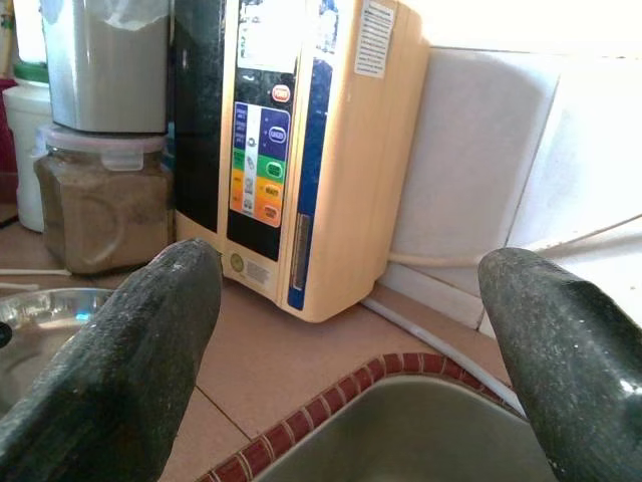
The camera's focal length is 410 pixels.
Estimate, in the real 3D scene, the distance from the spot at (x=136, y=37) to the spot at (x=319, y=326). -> Somewhere around 341 millimeters.
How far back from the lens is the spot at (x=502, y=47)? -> The spot at (x=502, y=47) sits about 379 millimeters away.
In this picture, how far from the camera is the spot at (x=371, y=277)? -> 419 millimeters from the camera.
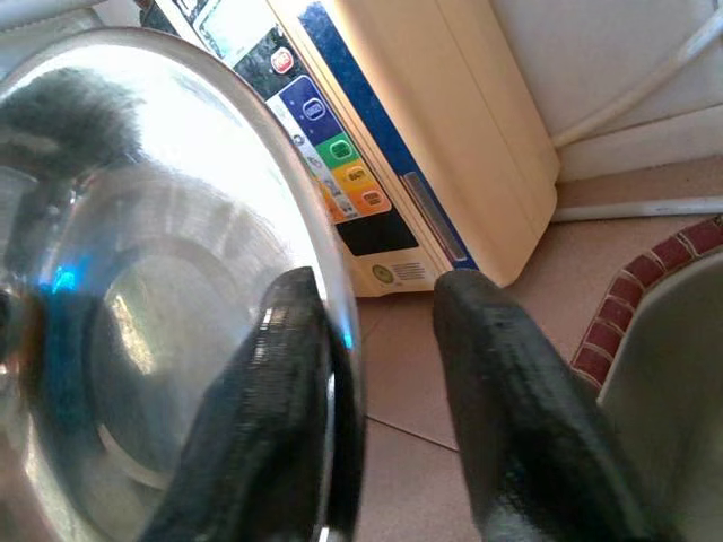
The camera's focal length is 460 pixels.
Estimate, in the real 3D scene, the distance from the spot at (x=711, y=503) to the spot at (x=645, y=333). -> Somewhere around 113 millimeters.
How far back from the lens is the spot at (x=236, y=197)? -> The spot at (x=236, y=197) sits about 125 millimeters away.
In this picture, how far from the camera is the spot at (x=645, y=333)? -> 259 millimeters from the camera.
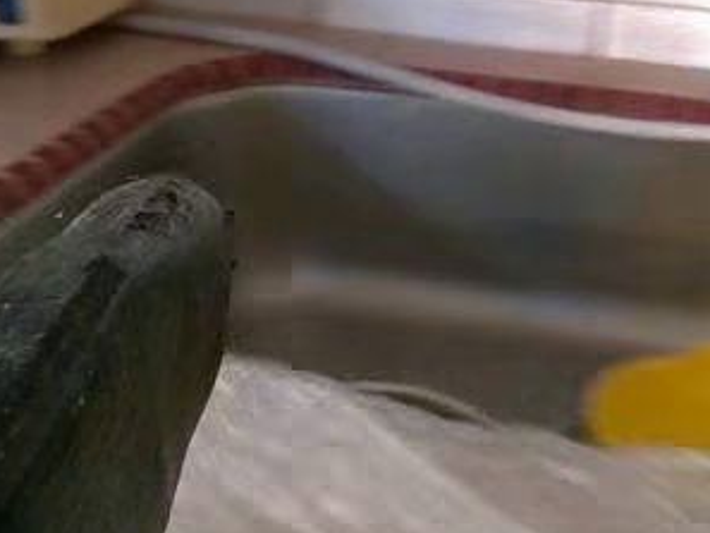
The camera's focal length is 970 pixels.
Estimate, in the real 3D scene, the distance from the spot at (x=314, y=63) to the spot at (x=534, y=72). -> Somewhere around 137 millimeters.
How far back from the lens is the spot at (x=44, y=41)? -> The spot at (x=44, y=41) sits about 569 millimeters away.
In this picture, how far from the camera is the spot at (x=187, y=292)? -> 89 millimeters from the camera.
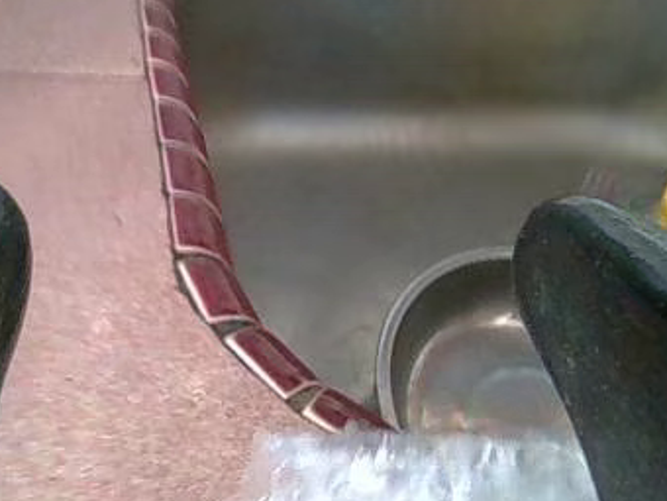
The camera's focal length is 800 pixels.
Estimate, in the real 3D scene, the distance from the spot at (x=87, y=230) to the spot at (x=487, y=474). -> Somewhere around 107 millimeters.
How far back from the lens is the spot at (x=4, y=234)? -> The spot at (x=4, y=234) sits about 89 millimeters away.
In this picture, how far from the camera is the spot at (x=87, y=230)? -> 177 millimeters from the camera.
